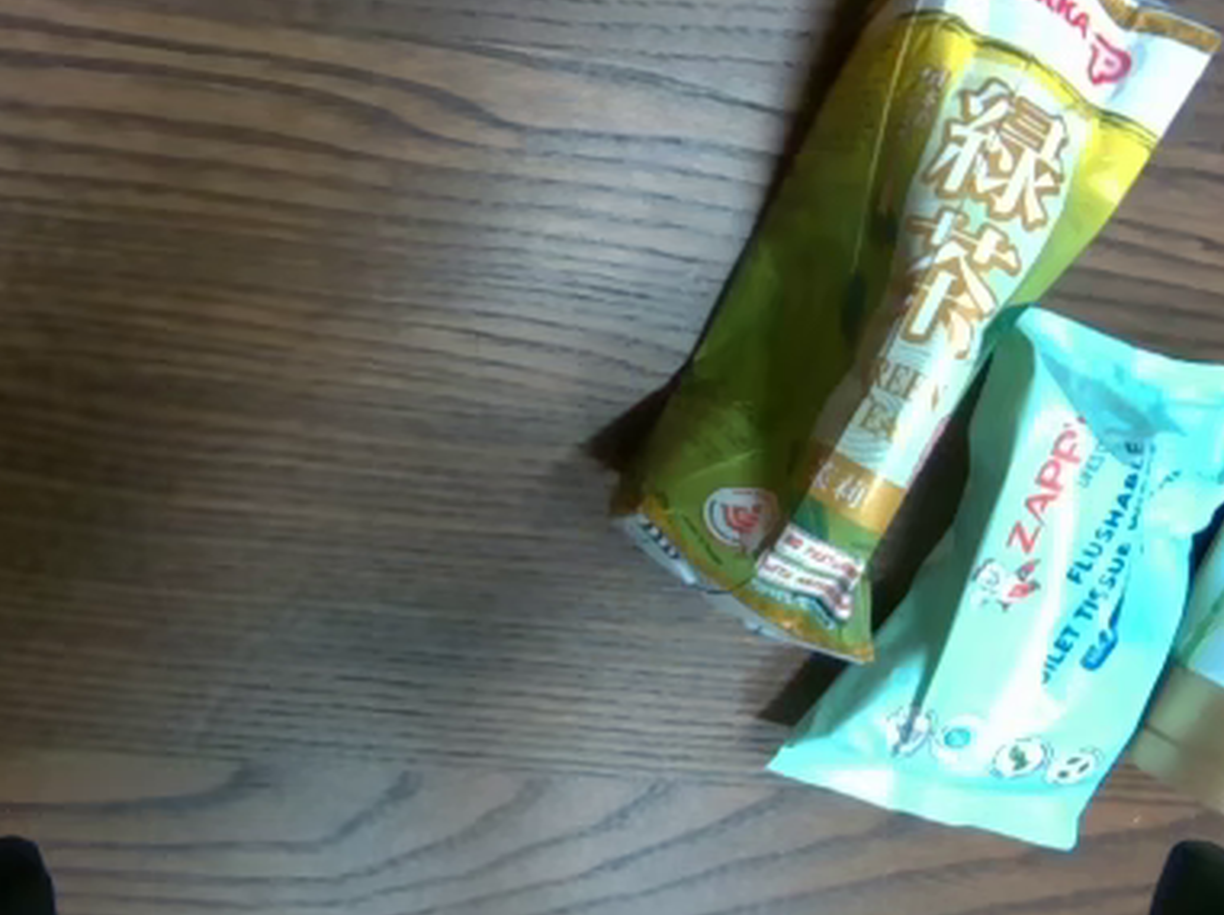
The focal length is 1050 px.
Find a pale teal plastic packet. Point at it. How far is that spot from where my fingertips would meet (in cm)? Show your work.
Where the fingertips would meet: at (572, 899), depth ~ 9.5 cm
Pale teal plastic packet: at (968, 733), depth ~ 23.2 cm
Forward = object depth - fingertip depth = 23.2 - 9.5 = 13.7 cm
Right of the fingertips ~ 8.7 cm
Down from the fingertips ~ 1.2 cm
Total distance = sqrt(forward**2 + right**2 + down**2) = sqrt(13.7**2 + 8.7**2 + 1.2**2) = 16.3 cm
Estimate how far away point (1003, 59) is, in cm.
17.2
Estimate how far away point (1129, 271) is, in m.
0.236
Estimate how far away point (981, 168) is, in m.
0.172
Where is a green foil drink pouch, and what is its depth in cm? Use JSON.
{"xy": [1016, 78], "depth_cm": 17.2}
